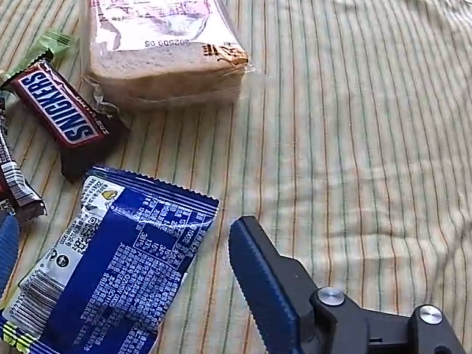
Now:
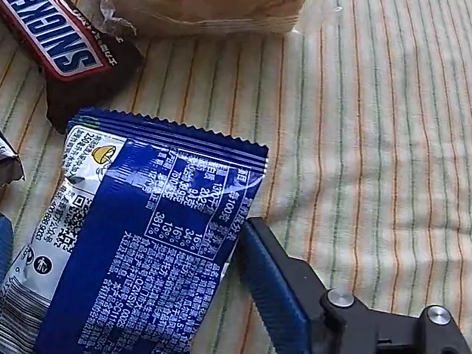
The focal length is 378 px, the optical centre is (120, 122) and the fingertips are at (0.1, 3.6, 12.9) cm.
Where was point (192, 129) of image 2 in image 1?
[163, 183]
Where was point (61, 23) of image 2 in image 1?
[68, 106]
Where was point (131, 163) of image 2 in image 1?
[127, 202]
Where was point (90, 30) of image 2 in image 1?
[88, 111]
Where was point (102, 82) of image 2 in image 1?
[98, 147]
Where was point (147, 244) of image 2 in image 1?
[134, 252]
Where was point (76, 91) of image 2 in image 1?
[81, 154]
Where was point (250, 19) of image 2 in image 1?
[200, 94]
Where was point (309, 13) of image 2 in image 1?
[251, 82]
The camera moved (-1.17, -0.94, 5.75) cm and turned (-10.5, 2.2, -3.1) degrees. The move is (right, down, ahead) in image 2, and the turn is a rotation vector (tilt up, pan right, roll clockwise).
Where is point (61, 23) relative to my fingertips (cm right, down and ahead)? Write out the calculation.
Same point in image 1: (68, 106)
Lens distortion: small
Corrected for the turn = (68, 106) rotated by (10.5, -2.2, 3.1) degrees = (54, 32)
Shift in y = 32 - 23 = 9 px, too small to triangulate
Depth by eye ≈ 13.4 cm
Right of the camera ≈ -2.2 cm
Down from the camera ≈ -3.7 cm
From the fingertips = (right, down, depth) - fingertips = (-2.2, -3.7, 13.4) - (0.1, 3.6, 12.9) = (-2.3, -7.3, 0.5) cm
If I closed now, would that point be between the fingertips? no
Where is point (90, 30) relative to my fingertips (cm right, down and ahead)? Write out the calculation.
Same point in image 1: (88, 111)
Lens distortion: too large to triangulate
Depth by eye ≈ 13.3 cm
Right of the camera = (x - centre x) × depth / focal length = (90 - 120) × 13.3 / 378 = -1.1 cm
Down from the camera = (y - centre y) × depth / focal length = (30 - 122) × 13.3 / 378 = -3.2 cm
From the fingertips = (right, down, depth) - fingertips = (-1.1, -3.2, 13.3) - (0.1, 3.6, 12.9) = (-1.2, -6.8, 0.4) cm
If I closed now, would that point be between the fingertips? no
